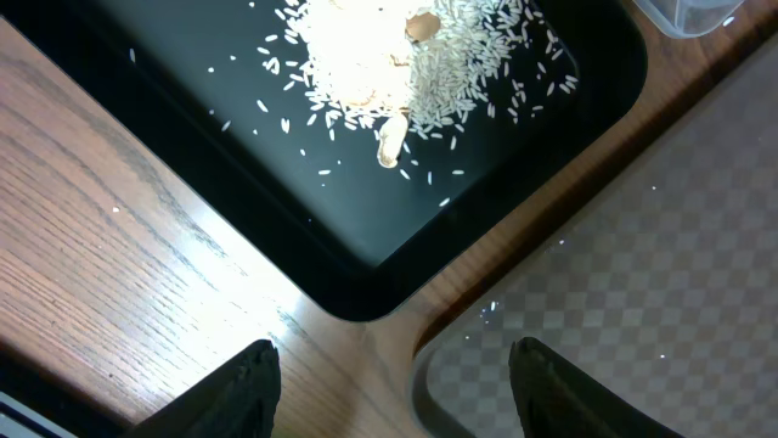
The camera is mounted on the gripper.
tool tip to the black tray seen at (360, 237) along axis	5.0 inches
left or right the black tray seen at (360, 237)	left
